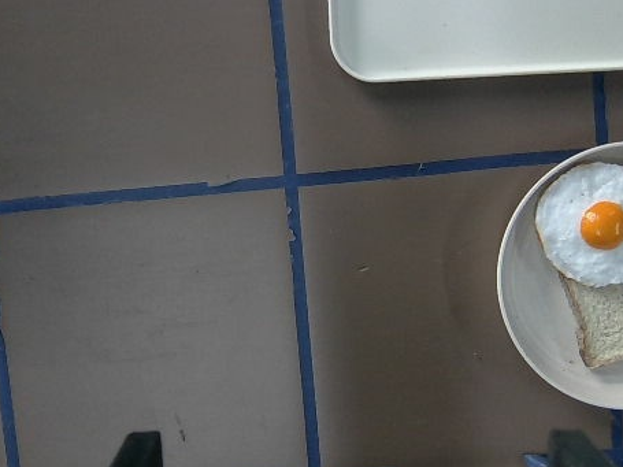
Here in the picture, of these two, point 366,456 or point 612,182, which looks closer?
point 612,182

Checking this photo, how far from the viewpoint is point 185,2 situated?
477mm

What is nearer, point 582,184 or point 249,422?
point 582,184

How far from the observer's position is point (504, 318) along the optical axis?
46.5 cm

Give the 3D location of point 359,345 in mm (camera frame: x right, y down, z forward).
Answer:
(37, 88, 499)

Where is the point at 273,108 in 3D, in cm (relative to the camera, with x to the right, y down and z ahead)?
(-2.9, -9.5, 48.3)

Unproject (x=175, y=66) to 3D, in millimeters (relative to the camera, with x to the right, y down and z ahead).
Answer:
(-103, -128, 480)

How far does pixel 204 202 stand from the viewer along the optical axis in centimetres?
48.9

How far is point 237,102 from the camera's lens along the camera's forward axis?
0.483 meters

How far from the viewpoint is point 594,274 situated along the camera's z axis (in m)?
0.466

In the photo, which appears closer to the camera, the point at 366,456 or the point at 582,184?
the point at 582,184

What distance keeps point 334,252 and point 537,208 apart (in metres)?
0.153

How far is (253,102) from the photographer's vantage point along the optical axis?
1.584 ft

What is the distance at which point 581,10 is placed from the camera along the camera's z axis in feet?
1.564

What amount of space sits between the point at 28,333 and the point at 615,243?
447 millimetres

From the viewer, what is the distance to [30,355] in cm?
49.9

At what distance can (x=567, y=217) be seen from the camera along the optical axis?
1.517ft

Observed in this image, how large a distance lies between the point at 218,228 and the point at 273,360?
0.369 ft

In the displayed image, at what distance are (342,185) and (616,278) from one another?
21.1 cm

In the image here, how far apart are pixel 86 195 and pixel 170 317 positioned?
11.5cm

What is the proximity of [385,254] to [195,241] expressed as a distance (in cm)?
14.8
